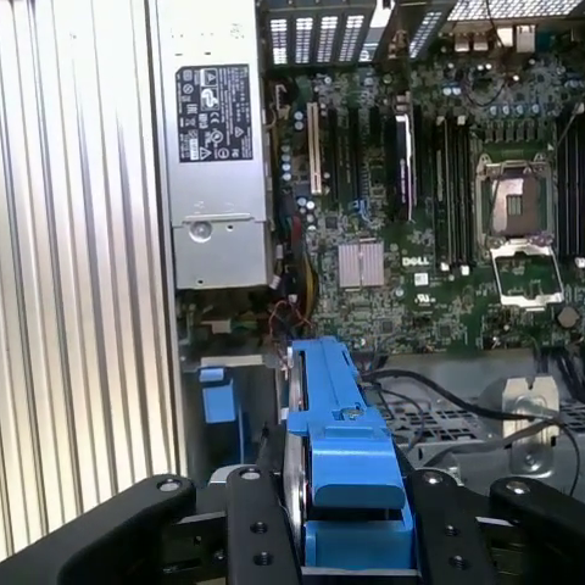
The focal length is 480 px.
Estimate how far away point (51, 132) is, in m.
0.49
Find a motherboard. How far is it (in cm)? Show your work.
Position in the image: (441, 179)
Endpoints: (435, 59), (446, 350)
Size in pixels = sqrt((446 - 435)**2 + (350 - 59)**2) = 291 px
Actual size ~ 28.7 cm
Depth = focal length * actual size / size in pixels = 480 * 28.7 / 291 = 47.3 cm
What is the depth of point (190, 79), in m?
0.32
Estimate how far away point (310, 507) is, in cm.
9.7
